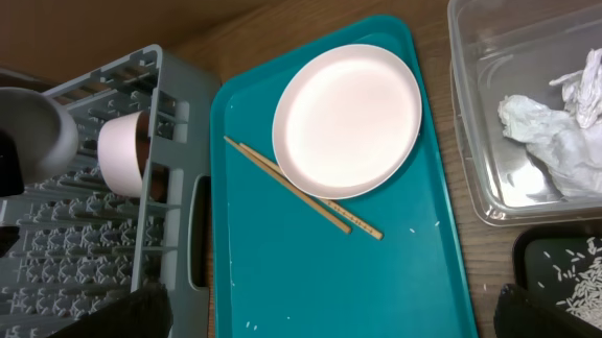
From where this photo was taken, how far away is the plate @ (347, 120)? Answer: It's about 40.6 cm away.
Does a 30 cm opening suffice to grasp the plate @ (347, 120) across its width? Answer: yep
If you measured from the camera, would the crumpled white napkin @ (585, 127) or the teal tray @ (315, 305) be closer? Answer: Looks like the crumpled white napkin.
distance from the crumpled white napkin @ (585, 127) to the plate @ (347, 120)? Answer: I'd say 23.1 cm.
